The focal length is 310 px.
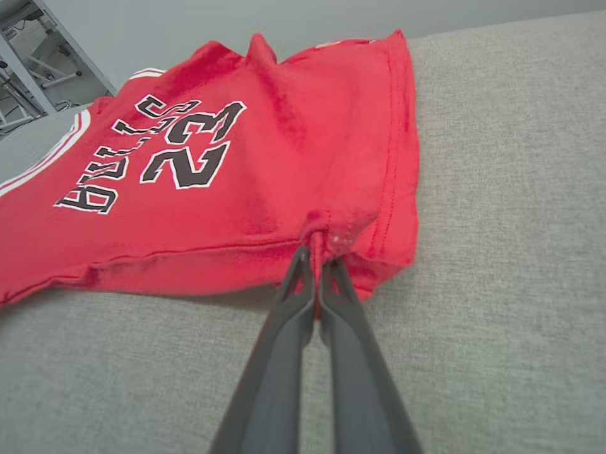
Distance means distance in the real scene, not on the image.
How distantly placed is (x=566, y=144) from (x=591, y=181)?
0.028 m

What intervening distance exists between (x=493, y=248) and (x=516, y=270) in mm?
13

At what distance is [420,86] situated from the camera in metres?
0.228

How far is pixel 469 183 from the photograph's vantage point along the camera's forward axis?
165 mm

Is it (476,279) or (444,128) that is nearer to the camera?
(476,279)

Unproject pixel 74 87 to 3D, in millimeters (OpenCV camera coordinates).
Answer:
(-1519, -930, 2016)

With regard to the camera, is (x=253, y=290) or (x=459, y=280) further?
(x=253, y=290)

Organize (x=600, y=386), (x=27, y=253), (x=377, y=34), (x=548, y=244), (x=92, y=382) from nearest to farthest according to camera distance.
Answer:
(x=600, y=386) → (x=548, y=244) → (x=92, y=382) → (x=27, y=253) → (x=377, y=34)

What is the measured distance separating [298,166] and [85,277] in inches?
6.13

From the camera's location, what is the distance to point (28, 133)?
467mm

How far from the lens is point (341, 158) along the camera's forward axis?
0.602 ft

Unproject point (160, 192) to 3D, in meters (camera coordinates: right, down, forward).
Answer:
(-0.106, -0.026, 0.232)

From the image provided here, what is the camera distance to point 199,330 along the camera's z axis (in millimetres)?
163

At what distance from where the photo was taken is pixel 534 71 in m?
0.205

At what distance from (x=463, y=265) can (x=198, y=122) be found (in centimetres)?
24.2

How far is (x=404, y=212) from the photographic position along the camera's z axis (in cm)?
15.2

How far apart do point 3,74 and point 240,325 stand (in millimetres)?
1865

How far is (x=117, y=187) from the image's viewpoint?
255 millimetres

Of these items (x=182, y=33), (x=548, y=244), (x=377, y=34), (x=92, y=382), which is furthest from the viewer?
(x=182, y=33)

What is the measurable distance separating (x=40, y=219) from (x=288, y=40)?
1.542ft

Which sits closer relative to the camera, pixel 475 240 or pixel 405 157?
pixel 475 240

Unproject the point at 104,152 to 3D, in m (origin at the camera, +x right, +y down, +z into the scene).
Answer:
(-0.190, -0.071, 0.295)

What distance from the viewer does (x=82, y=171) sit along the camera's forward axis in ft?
0.938
